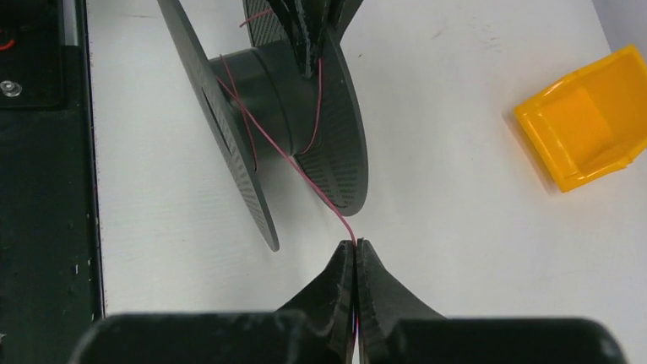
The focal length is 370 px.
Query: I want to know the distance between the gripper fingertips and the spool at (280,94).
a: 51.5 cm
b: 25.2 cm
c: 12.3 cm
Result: c
